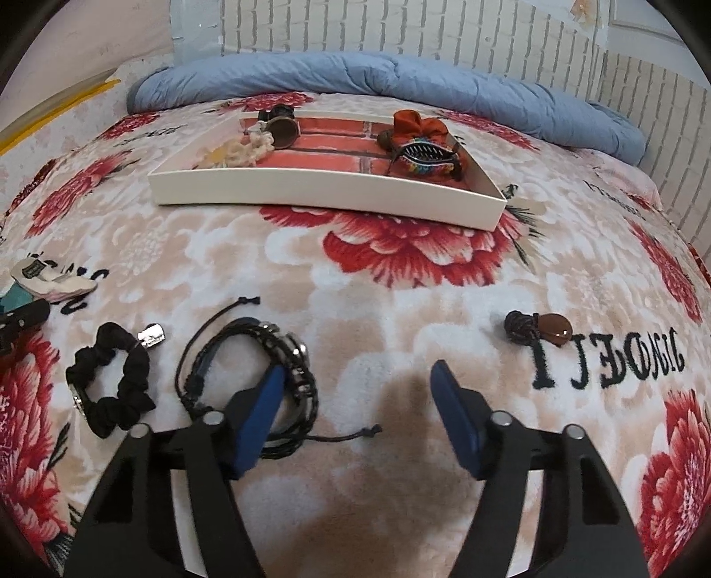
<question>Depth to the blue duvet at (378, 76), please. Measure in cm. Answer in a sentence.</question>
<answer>Seen from the camera, the blue duvet at (378, 76) lies at a depth of 59.8 centimetres.</answer>
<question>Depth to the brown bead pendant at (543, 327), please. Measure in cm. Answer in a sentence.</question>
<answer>Seen from the camera, the brown bead pendant at (543, 327) lies at a depth of 15.5 centimetres.</answer>
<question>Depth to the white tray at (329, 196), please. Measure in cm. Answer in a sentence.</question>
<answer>Seen from the camera, the white tray at (329, 196) lies at a depth of 20.9 centimetres.</answer>
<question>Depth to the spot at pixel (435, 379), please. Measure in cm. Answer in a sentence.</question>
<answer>Seen from the camera, the spot at pixel (435, 379) lies at a depth of 11.0 centimetres.</answer>
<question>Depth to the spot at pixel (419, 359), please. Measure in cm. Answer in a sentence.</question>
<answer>Seen from the camera, the spot at pixel (419, 359) lies at a depth of 13.9 centimetres.</answer>
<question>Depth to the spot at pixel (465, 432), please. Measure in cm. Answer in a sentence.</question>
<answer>Seen from the camera, the spot at pixel (465, 432) lies at a depth of 7.2 centimetres.</answer>
